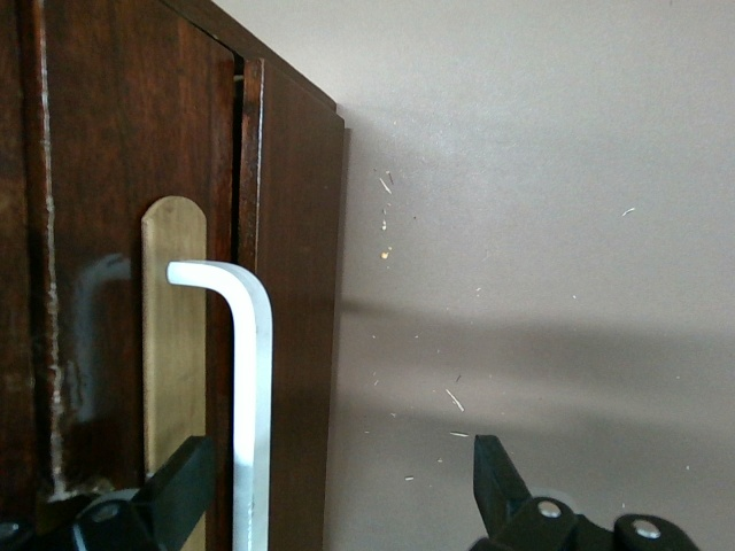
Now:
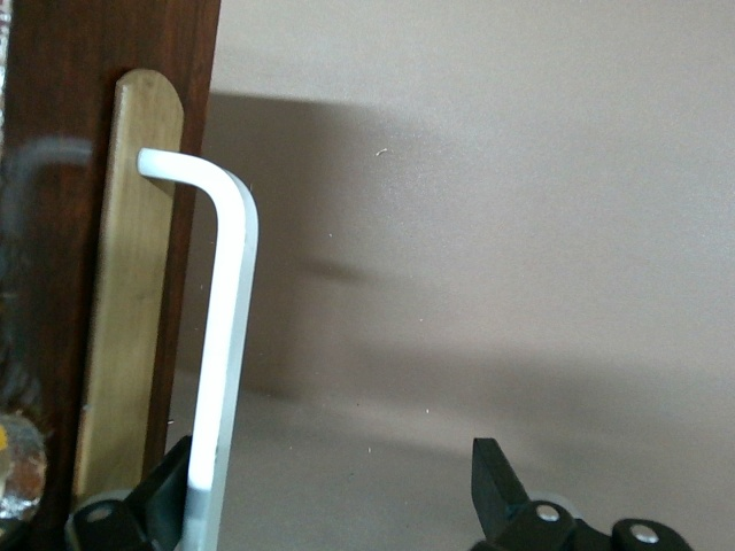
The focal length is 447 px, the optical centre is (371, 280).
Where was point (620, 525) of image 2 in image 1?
on the gripper
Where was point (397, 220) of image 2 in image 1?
[653, 278]
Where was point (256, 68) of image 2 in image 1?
[490, 133]
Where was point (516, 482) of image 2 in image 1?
on the gripper
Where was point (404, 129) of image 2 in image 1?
[659, 185]
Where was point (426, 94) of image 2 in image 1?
[683, 147]
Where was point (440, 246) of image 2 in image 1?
[703, 302]
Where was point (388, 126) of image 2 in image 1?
[640, 183]
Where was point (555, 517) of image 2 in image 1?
on the gripper
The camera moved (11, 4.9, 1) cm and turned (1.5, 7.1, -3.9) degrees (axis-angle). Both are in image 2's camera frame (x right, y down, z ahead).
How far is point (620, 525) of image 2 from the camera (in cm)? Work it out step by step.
Match in image 1: it moves with the camera, so can't triangulate
Depth ≈ 9.7 cm
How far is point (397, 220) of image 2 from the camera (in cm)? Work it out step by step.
Match in image 1: (653, 278)
Lens distortion: small
Without the rotation = (653, 278) rotated by (-1.5, -7.1, 3.9) degrees = (580, 306)
Shift in x = 580 − 397 = 183 px
Pixels from centre = 580 − 371 = 209 px
Depth = (focal length × move right − pixels from centre × move ahead) ÷ shift = (447 × 11 − 209 × 1) ÷ 183 = (4917 − 209) ÷ 183 = 4708 ÷ 183 = 25.7 cm
